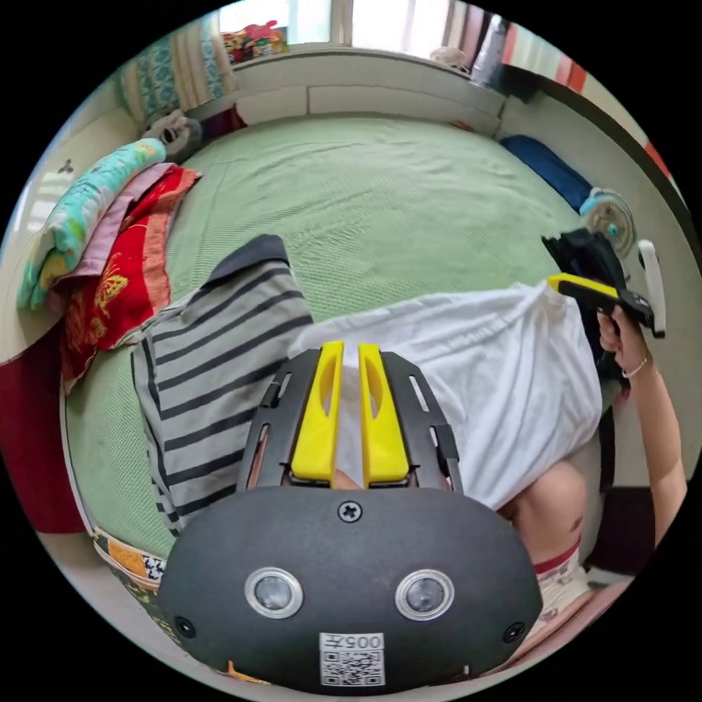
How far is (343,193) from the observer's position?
16.29 inches

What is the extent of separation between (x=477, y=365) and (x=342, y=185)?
1.747 ft

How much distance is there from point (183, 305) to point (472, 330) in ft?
1.677

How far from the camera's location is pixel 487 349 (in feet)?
1.074

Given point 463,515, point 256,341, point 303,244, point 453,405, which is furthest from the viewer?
point 303,244

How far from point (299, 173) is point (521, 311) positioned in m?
0.703

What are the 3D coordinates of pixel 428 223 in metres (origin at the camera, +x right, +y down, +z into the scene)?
(0.172, -0.302, 0.396)

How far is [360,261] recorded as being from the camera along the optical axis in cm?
35.2

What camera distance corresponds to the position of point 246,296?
26.3 centimetres

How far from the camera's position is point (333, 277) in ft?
1.111

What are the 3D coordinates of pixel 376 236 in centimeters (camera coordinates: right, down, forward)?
(4.6, -23.9, 37.2)

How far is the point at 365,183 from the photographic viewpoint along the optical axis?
17.08 inches

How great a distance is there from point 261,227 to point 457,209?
0.496m

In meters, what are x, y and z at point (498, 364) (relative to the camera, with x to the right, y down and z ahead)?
(0.265, 0.016, 0.323)

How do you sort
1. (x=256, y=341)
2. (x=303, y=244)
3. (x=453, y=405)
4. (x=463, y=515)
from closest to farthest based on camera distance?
(x=463, y=515)
(x=256, y=341)
(x=453, y=405)
(x=303, y=244)

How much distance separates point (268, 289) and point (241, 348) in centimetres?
8.8

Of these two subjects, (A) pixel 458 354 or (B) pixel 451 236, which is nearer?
(A) pixel 458 354

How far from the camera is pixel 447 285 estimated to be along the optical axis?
0.350 metres

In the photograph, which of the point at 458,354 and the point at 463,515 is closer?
the point at 463,515

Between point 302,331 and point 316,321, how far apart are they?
0.224 feet

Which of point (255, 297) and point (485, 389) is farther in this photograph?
point (485, 389)

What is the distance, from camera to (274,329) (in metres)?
0.249

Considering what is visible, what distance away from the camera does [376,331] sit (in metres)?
0.306
